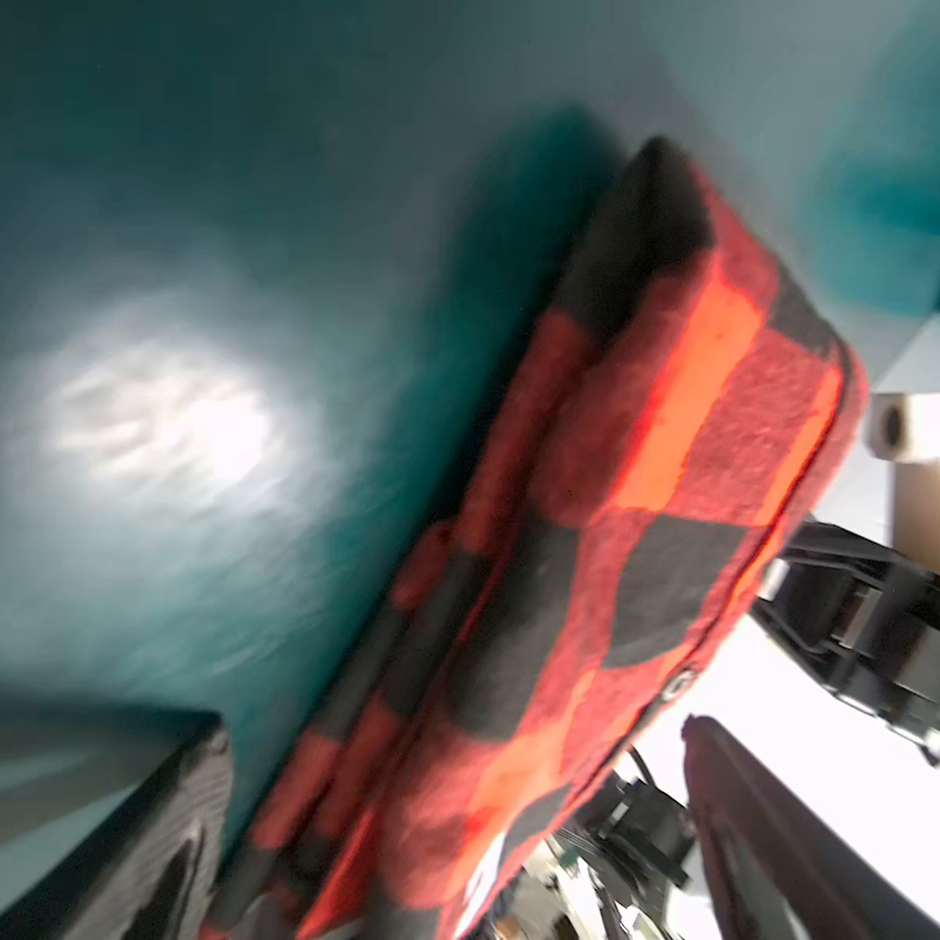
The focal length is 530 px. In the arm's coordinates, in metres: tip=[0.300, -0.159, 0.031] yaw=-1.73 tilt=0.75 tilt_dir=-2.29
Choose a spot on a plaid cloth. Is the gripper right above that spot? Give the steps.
Plaid cloth: at (675, 425)
Where the gripper would land: (454, 764)
Gap right in the picture ≈ 0.047 m
Gap up in the picture ≈ 0.048 m
Picture right, in the arm's axes = (cos(yaw), sin(yaw)) = (cos(-1.73), sin(-1.73)) = (-0.159, -0.987)
Picture up, in the arm's axes = (-sin(yaw), cos(yaw)) = (0.987, -0.159)
Move = gap right · picture right + gap up · picture up = 0.047 · (-0.159, -0.987) + 0.048 · (0.987, -0.159) = (0.040, -0.054) m
Goal = tip + move = (0.300, -0.159) + (0.040, -0.054) = (0.340, -0.213) m
Length of the move = √(0.040² + (-0.054)²) = 0.067 m
Lined up (within 0.02 m)? 0.067 ≥ 0.02, so no
